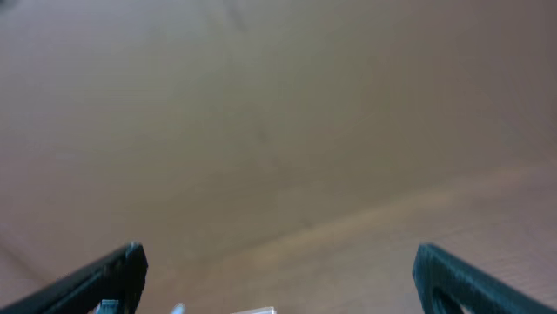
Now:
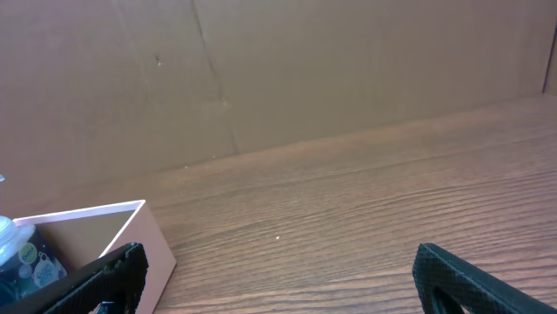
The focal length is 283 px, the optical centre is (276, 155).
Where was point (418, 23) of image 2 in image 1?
[458, 110]
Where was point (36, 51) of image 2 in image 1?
[156, 177]
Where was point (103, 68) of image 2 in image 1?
[204, 181]
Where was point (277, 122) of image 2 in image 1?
[344, 201]
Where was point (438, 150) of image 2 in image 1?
[495, 224]
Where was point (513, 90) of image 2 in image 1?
out of view
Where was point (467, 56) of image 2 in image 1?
[511, 126]
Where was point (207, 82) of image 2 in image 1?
[284, 179]
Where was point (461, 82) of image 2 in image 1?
[509, 147]
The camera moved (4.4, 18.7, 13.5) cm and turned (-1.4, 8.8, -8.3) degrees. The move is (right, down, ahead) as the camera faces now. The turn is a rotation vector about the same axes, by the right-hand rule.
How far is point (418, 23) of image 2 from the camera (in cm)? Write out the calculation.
In image 1: (458, 110)
Lens distortion: small
Corrected for the turn = (458, 110) rotated by (1.4, -8.8, 8.3) degrees = (407, 129)
Disparity in y = 129 - 23 = 106 px
Pixels from centre = 129 - 155 = -26 px
Depth = (focal length · move down - pixels from centre · move ahead) / disparity = (283 · 18.7 - (-26) · 13.5) / 106 = (5292.1 - (-351)) / 106 = 5643.1 / 106 = 53.2 cm
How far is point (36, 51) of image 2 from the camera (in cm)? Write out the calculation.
In image 1: (156, 177)
Lens distortion: small
Corrected for the turn = (156, 177) rotated by (1.4, -8.8, 8.3) degrees = (99, 149)
Disparity in y = 149 - 51 = 98 px
Pixels from centre = 149 - 155 = -6 px
Depth = (focal length · move down - pixels from centre · move ahead) / disparity = (283 · 18.7 - (-6) · 13.5) / 98 = (5292.1 - (-81)) / 98 = 5373.1 / 98 = 54.8 cm
